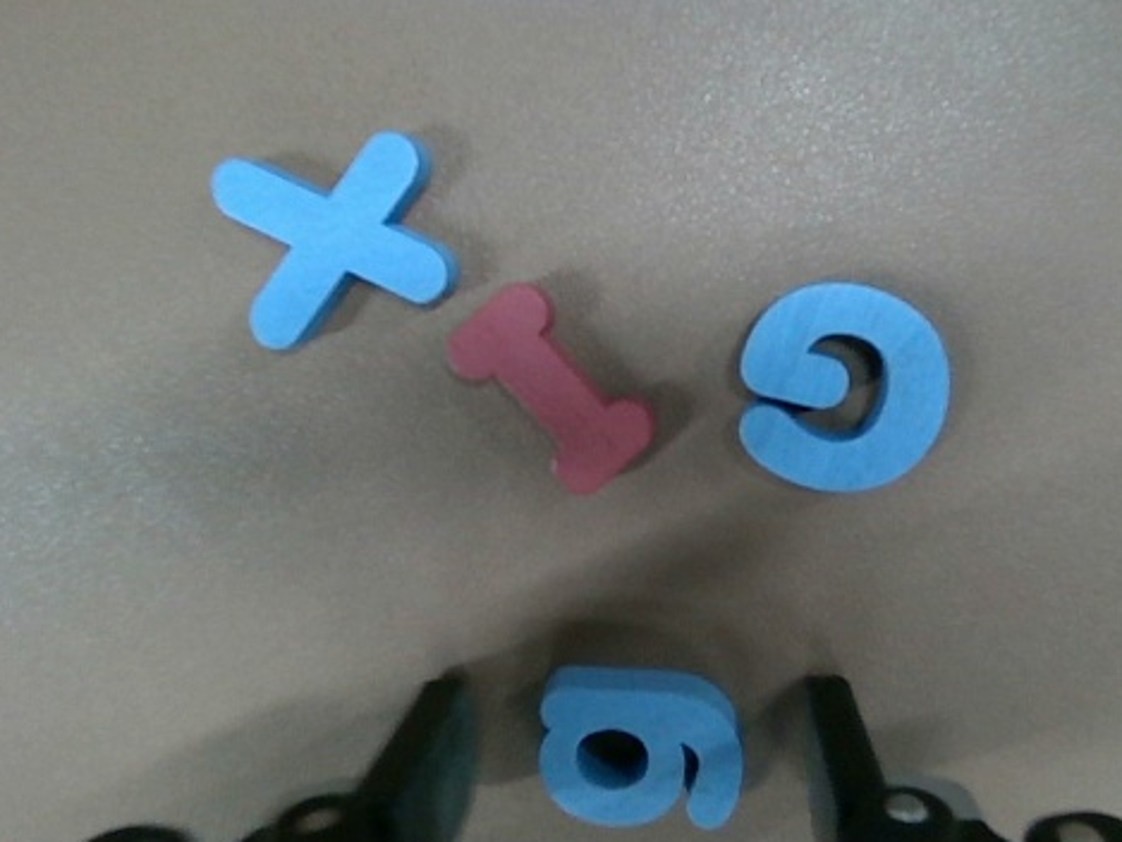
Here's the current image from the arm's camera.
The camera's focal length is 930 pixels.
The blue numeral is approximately 3.2 cm in width.
